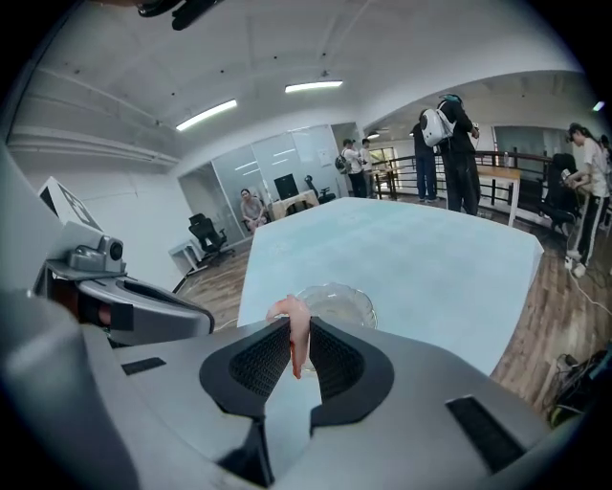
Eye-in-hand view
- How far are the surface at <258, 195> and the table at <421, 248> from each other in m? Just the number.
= 3.595
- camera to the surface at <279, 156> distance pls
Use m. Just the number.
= 3.118
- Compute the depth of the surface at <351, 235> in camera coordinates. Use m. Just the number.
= 0.482
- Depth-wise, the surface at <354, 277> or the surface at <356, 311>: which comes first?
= surface at <356, 311>
